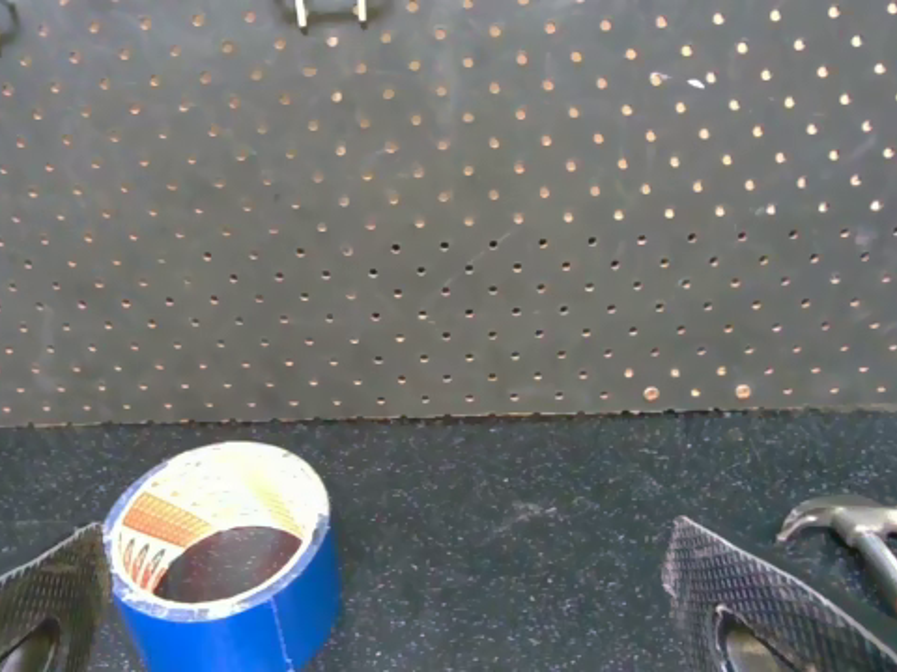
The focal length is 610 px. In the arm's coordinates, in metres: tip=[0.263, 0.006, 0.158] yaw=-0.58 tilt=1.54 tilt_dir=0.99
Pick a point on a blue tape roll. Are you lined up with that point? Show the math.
Blue tape roll: at (223, 547)
Where the gripper would land, going straight down: below the image
Error right in the image ≈ -0.090 m
Error up in the image ≈ 0.131 m
Image right, in the arm's axes = (cos(yaw), sin(yaw)) = (cos(-0.58), sin(-0.58)) = (0.836, -0.548)
Image up, in the arm's axes = (-sin(yaw), cos(yaw)) = (0.548, 0.836)
Move = error right · image right + error up · image up = -0.090 · (0.836, -0.548) + 0.131 · (0.548, 0.836) = (-0.003, 0.159) m
Goal = tip + move = (0.263, 0.006) + (-0.003, 0.159) = (0.260, 0.165) m
Distance to move = √((-0.003)² + 0.159²) = 0.159 m
Lined up (within 0.02 m)? 0.159 ≥ 0.02, so no
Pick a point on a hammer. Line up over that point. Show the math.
Hammer: at (864, 527)
Where the gripper would land, going straight down: below the image
Error right in the image ≈ 0.197 m
Error up in the image ≈ 0.119 m
Image right, in the arm's axes = (cos(yaw), sin(yaw)) = (cos(-0.58), sin(-0.58)) = (0.836, -0.548)
Image up, in the arm's axes = (-sin(yaw), cos(yaw)) = (0.548, 0.836)
Move = error right · image right + error up · image up = 0.197 · (0.836, -0.548) + 0.119 · (0.548, 0.836) = (0.230, -0.008) m
Goal = tip + move = (0.263, 0.006) + (0.230, -0.008) = (0.493, -0.002) m
Distance to move = √(0.230² + (-0.008)²) = 0.230 m
Lined up before moving (within 0.02 m)? 0.230 ≥ 0.02, so no
